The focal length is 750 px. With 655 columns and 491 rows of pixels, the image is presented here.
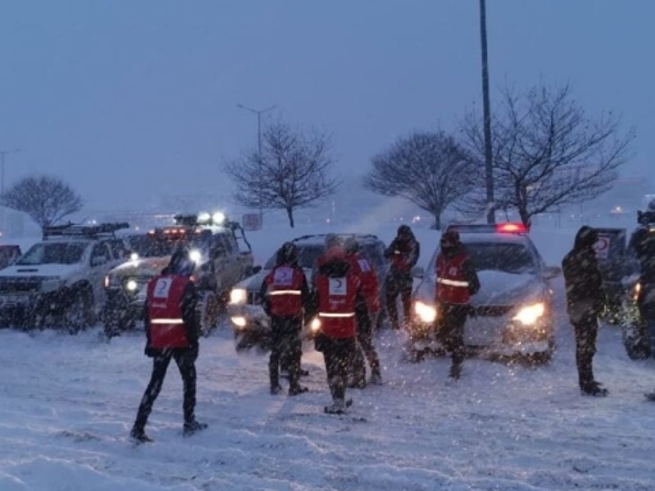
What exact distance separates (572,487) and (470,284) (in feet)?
12.5

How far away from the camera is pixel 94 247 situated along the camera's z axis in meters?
16.0

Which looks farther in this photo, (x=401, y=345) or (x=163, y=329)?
(x=401, y=345)

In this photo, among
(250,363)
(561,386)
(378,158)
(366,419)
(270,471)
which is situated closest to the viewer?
(270,471)

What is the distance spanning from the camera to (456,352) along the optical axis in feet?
30.0

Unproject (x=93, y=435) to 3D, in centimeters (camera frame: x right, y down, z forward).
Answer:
(-220, 179, 698)

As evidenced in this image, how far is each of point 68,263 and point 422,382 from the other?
9043 mm

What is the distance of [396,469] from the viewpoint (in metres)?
5.93

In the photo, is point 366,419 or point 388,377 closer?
point 366,419

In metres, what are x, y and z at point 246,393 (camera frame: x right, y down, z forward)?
(-0.97, 1.77, 8.93)

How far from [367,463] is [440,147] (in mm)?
33161

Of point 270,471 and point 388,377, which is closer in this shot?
point 270,471

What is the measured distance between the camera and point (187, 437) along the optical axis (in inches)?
273

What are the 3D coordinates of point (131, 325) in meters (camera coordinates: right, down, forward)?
(-3.68, 1.50, 13.98)

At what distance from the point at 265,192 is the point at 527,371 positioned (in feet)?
81.1

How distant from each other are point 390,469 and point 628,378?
15.3 ft

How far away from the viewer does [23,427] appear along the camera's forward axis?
7.36m

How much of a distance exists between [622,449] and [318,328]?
319 cm

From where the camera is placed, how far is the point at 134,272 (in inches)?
547

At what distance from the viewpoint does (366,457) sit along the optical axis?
630cm

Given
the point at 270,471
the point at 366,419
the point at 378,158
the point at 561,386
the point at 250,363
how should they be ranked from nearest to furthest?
1. the point at 270,471
2. the point at 366,419
3. the point at 561,386
4. the point at 250,363
5. the point at 378,158

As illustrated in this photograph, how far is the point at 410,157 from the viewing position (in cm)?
3945

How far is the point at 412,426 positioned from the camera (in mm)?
7279
